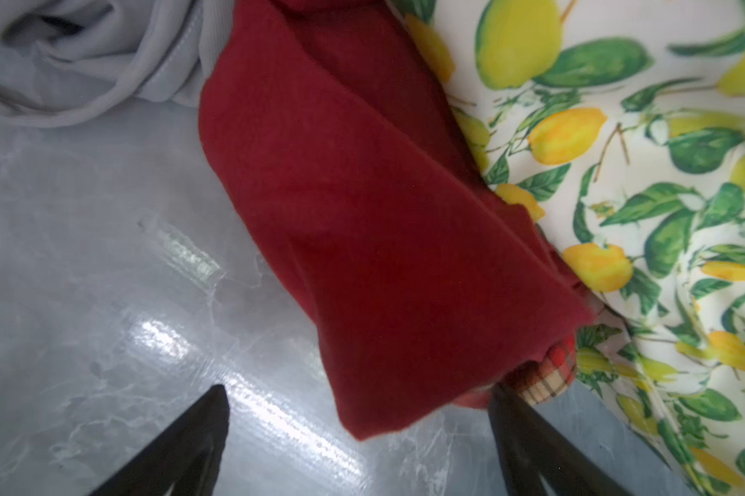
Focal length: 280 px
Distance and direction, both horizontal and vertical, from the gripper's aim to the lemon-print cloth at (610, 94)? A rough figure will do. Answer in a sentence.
Getting the TCP in line with the lemon-print cloth at (610, 94) takes 3 inches right and 3 inches up.

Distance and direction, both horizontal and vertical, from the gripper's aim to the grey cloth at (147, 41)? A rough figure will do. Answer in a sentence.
Getting the TCP in line with the grey cloth at (147, 41) takes 3 inches left and 4 inches up.

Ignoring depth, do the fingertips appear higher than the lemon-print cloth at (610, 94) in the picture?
No.

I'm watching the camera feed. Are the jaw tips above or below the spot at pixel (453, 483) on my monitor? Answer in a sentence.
In the photo, the jaw tips are above the spot at pixel (453, 483).

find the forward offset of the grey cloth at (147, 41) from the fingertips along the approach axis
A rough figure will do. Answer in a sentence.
The remaining forward travel before the fingers are even with the grey cloth at (147, 41) is 2 inches.

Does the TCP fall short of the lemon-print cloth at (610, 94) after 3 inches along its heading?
no

